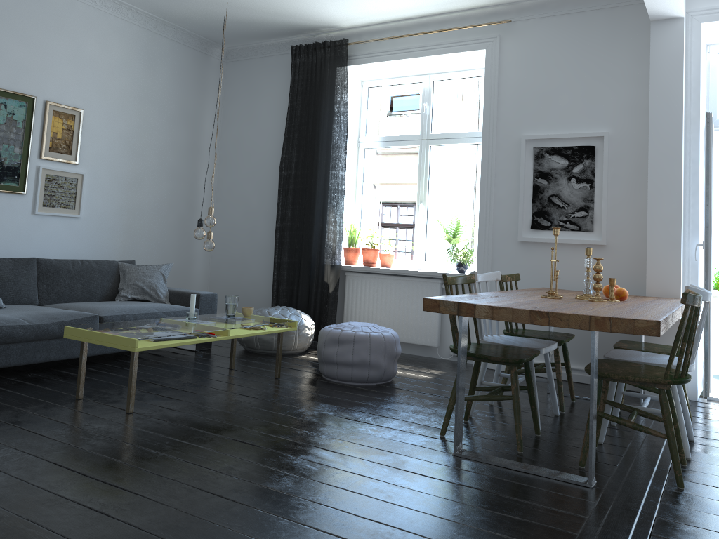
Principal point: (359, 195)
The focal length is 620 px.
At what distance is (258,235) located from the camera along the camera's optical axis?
6593mm

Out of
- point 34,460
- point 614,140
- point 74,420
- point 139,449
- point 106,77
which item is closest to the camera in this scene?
point 34,460

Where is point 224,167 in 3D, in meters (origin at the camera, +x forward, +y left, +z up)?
(6.94, 1.52, 0.32)

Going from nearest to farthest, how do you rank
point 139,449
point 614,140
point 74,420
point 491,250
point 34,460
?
point 34,460
point 139,449
point 74,420
point 614,140
point 491,250

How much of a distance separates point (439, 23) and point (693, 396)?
12.1 ft

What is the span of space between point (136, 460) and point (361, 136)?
4512 millimetres

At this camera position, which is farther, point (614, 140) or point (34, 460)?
point (614, 140)

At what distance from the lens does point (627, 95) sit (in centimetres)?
484

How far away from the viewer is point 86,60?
556cm

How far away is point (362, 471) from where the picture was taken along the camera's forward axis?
259cm

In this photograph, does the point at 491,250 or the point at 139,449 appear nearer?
the point at 139,449

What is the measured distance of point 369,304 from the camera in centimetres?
584

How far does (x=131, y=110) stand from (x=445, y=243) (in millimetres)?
3304

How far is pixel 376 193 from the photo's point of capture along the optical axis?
6466mm

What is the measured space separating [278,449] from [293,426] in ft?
1.28

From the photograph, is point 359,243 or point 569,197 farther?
point 359,243

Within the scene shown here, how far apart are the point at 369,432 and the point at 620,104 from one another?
128 inches

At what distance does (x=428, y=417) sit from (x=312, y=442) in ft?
2.77

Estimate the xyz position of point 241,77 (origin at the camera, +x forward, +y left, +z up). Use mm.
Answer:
(6957, 1331, 1331)

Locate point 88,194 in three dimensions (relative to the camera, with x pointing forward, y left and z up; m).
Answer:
(5.58, 2.45, 0.02)

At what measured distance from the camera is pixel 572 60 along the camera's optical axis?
16.7ft

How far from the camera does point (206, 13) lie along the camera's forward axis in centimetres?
594

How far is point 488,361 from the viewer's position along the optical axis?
123 inches
